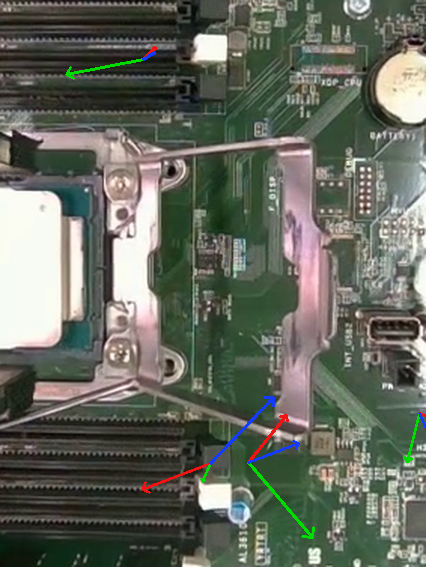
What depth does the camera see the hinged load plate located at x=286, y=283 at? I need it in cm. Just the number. 17.0
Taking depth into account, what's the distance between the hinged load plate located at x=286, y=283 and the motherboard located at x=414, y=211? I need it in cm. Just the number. 4.2
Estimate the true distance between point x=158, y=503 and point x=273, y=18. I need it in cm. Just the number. 14.0
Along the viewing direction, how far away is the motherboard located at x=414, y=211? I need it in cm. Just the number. 16.5
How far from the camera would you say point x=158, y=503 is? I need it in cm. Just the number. 17.4
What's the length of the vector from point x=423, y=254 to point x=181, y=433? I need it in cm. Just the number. 8.5
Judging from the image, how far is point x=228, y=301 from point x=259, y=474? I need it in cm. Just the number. 5.1
